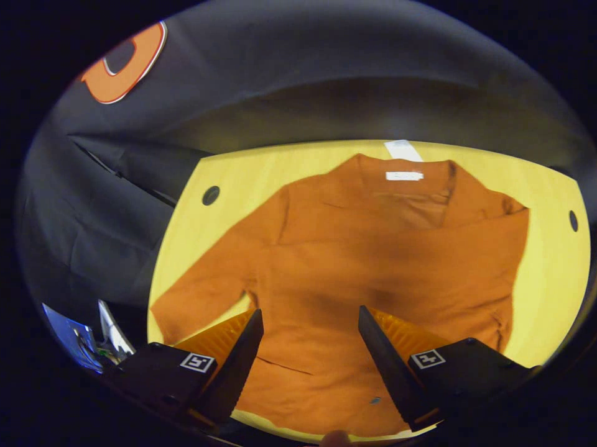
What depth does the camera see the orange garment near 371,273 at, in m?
0.231 metres.
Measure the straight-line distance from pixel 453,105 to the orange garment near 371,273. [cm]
31.4 centimetres.
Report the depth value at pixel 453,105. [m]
0.177 metres.
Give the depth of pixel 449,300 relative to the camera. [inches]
6.9 inches.
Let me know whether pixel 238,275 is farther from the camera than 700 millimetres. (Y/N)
N.
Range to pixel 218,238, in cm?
37.6 centimetres.
